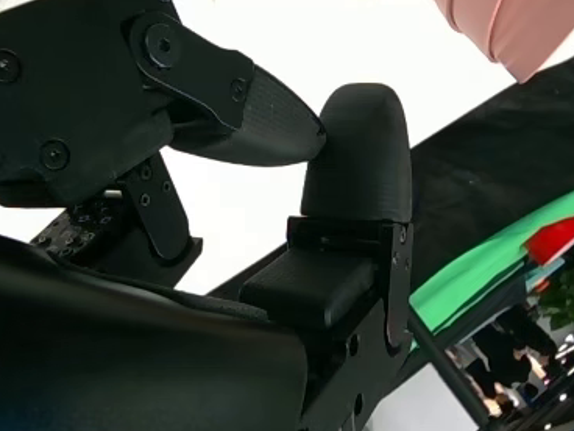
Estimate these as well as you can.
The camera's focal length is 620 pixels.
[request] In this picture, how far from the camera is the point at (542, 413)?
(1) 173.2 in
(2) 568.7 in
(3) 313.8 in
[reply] 1
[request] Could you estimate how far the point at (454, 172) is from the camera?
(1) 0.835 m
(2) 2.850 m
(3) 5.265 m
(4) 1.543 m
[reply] 1
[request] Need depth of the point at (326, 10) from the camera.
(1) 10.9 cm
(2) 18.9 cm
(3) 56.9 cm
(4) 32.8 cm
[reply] 4
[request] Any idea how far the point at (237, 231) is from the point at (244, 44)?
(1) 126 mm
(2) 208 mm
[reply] 2
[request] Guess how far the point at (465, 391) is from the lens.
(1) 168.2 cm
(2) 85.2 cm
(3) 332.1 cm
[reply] 2
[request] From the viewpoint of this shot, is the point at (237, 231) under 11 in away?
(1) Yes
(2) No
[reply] 2
